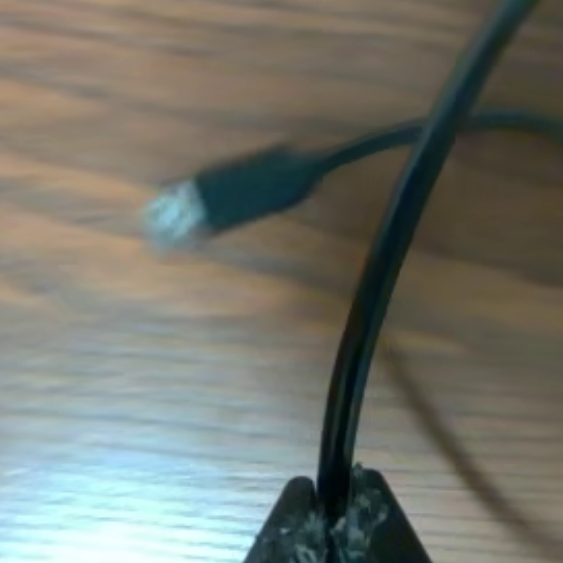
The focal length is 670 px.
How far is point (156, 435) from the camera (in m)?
0.168
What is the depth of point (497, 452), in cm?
17.1
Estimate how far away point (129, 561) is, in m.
0.166
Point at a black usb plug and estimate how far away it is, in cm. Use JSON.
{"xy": [255, 185], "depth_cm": 17.0}
